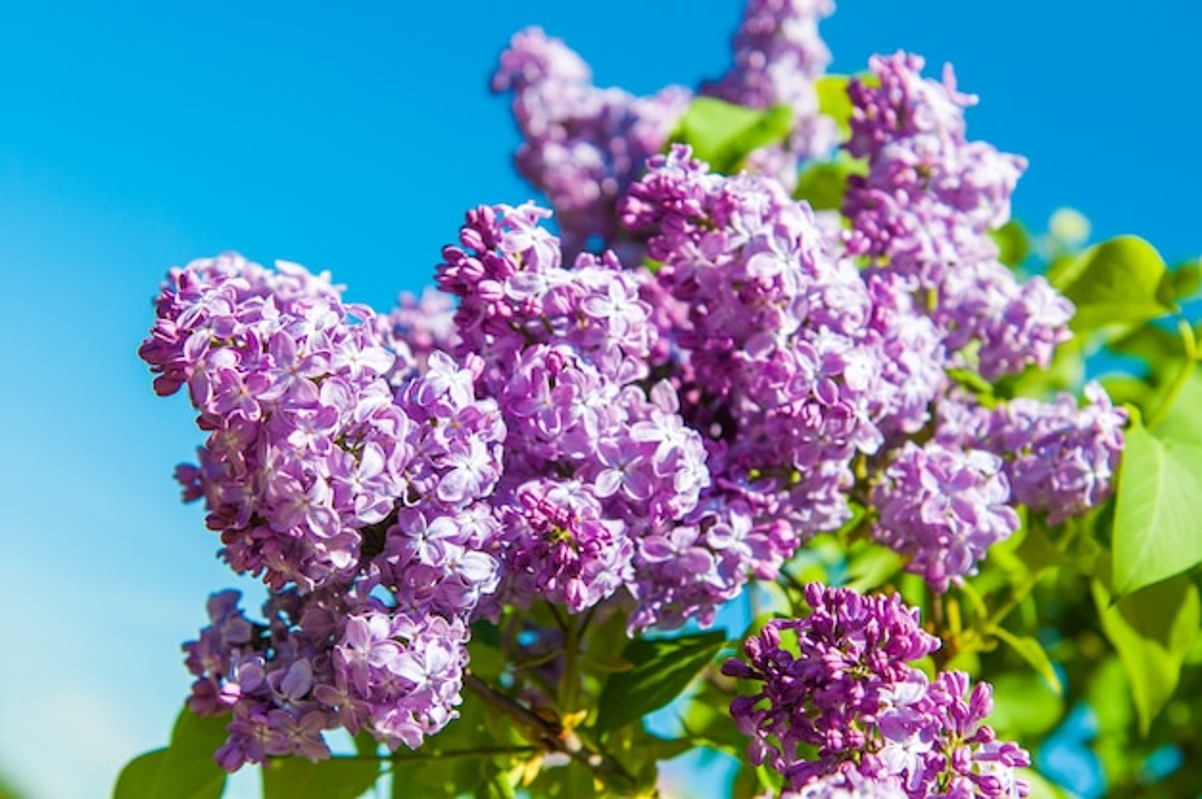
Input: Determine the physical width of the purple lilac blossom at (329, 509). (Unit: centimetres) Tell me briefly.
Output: Just about 7.1 cm.
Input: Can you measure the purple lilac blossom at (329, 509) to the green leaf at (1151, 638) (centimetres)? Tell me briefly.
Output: Approximately 30.8 cm.
